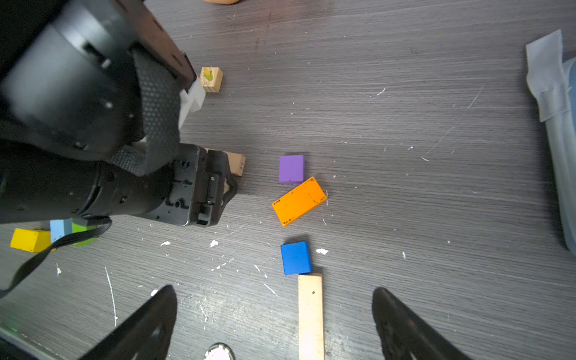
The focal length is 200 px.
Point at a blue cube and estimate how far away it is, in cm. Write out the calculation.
Position in the image: (295, 251)
Opposite edges: (282, 260), (309, 256)
Apparent size = sqrt((309 - 282)^2 + (260 - 256)^2) = 27 px
Actual size ≈ 2.9 cm
Depth = focal length * actual size / apparent size = 200 * 2.9 / 27 = 21.5 cm
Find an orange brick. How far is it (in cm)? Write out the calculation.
Position in the image: (307, 196)
Opposite edges: (277, 215), (320, 187)
Apparent size = sqrt((320 - 277)^2 + (215 - 187)^2) = 51 px
Actual size ≈ 5.8 cm
Depth = focal length * actual size / apparent size = 200 * 5.8 / 51 = 22.7 cm
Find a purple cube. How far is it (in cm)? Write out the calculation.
Position in the image: (291, 175)
Opposite edges: (291, 155), (291, 183)
Apparent size = 183 - 155 = 28 px
Actual size ≈ 3.2 cm
Depth = focal length * actual size / apparent size = 200 * 3.2 / 28 = 22.9 cm
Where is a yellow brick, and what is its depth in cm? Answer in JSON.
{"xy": [37, 240], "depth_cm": 31.6}
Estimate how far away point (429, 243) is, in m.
0.20
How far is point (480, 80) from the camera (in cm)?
22.0
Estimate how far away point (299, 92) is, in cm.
27.3
